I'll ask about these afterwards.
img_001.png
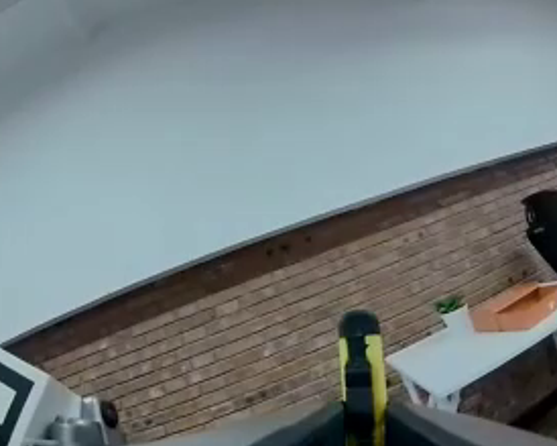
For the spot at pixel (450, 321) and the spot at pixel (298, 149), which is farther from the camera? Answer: The spot at pixel (298, 149)
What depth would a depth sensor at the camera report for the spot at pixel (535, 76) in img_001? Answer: Approximately 5ft
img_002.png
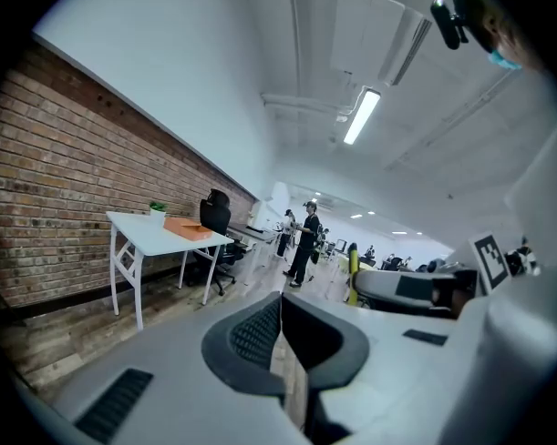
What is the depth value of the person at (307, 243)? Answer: Approximately 9ft
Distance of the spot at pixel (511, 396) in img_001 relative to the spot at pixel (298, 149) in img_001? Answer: Approximately 6ft
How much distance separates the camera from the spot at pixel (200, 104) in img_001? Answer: Approximately 5ft
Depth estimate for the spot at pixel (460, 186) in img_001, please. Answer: Approximately 5ft
